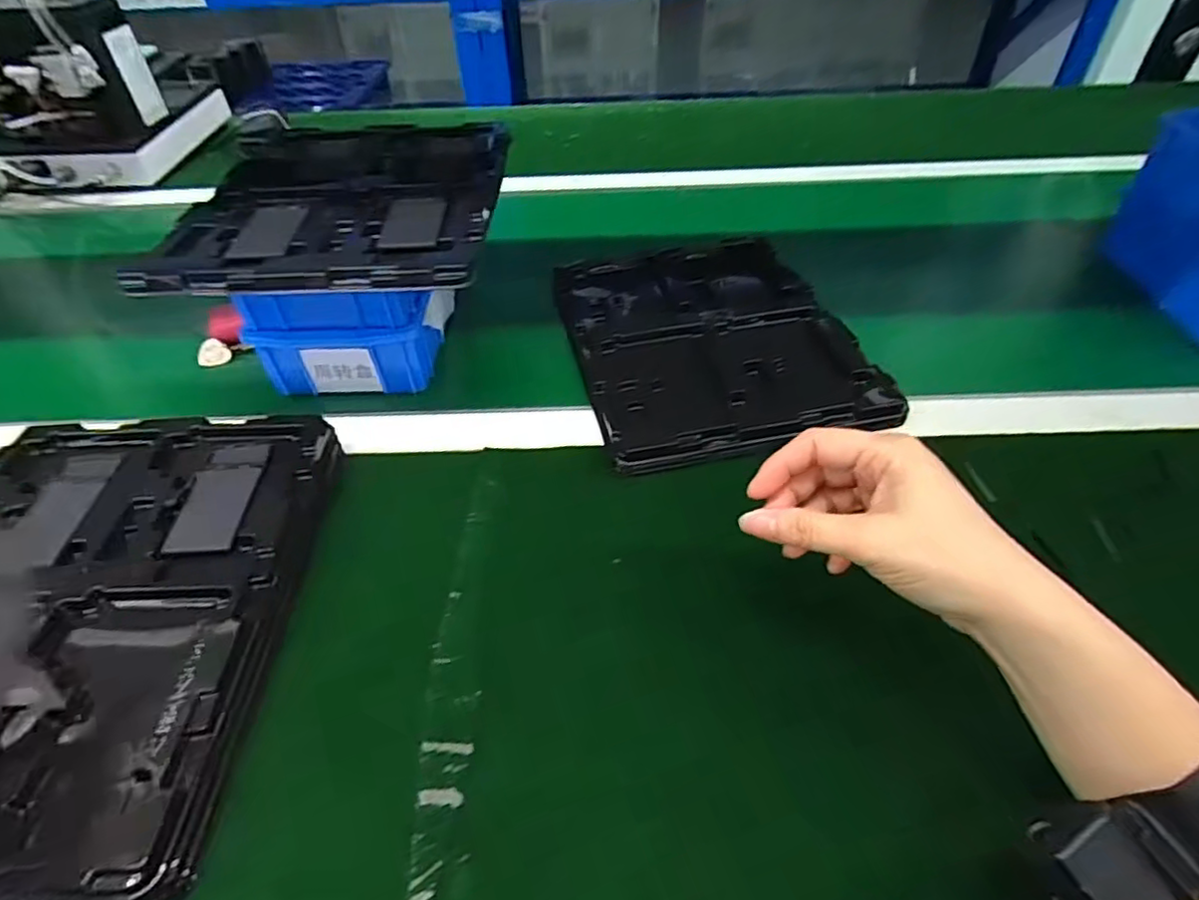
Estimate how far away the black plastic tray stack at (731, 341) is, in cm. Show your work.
Edge pixels: (602, 434), (896, 381)
Actual size: about 25.4 cm
Size in the image = sqrt((896 - 602)^2 + (434 - 381)^2) = 299 px
Focal length: about 640 px
Distance = focal length * actual size / size in the image = 640 * 25.4 / 299 = 54.4 cm
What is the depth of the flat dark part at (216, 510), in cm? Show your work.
Edge pixels: (161, 552), (261, 469)
Actual size: about 7.9 cm
Size in the image = sqrt((261 - 161)^2 + (552 - 469)^2) = 130 px
Distance = focal length * actual size / size in the image = 640 * 7.9 / 130 = 38.9 cm
